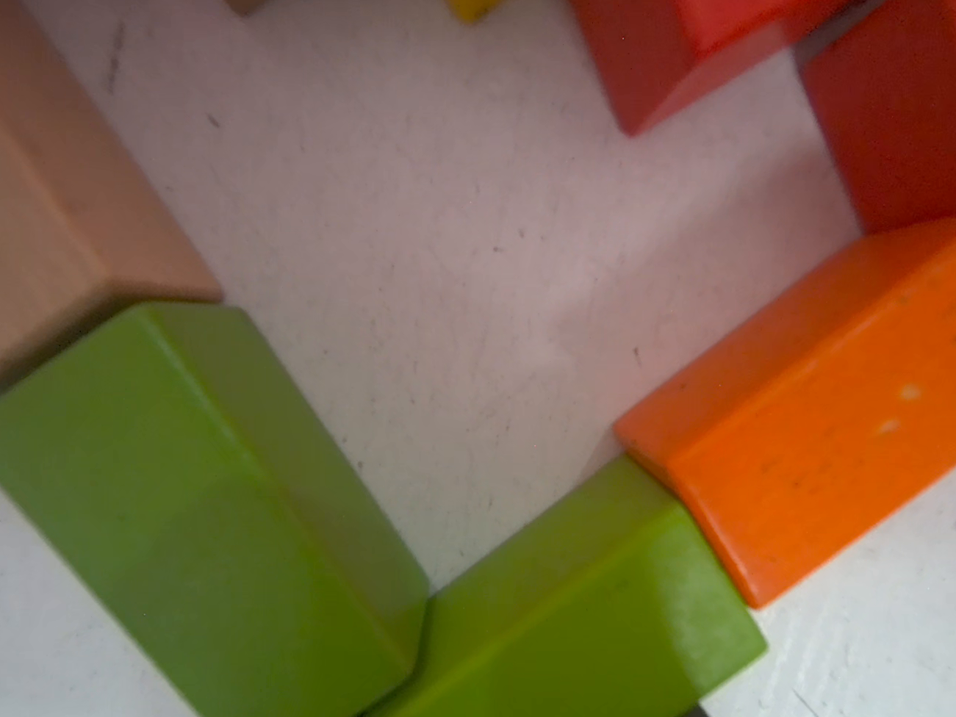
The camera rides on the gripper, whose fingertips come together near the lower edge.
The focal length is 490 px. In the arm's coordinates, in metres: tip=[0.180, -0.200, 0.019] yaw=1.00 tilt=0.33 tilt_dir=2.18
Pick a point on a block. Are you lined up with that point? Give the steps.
Block: pixel (162, 453)
Where the gripper would land: (514, 705)
Offset right in the picture ≈ -0.049 m
Offset up in the picture ≈ 0.052 m
Picture right, in the arm's axes = (cos(yaw), sin(yaw)) = (cos(1.00), sin(1.00)) = (0.540, 0.841)
Picture up, in the arm's axes = (-sin(yaw), cos(yaw)) = (-0.841, 0.540)
Move = offset right × picture right + offset up × picture up = -0.049 × (0.540, 0.841) + 0.052 × (-0.841, 0.540) = (-0.070, -0.013) m
Target = tip + move = (0.180, -0.200) + (-0.070, -0.013) = (0.110, -0.213) m
Distance to move = √((-0.070)² + (-0.013)²) = 0.071 m
Lined up (within 0.02 m)? 0.071 ≥ 0.02, so no
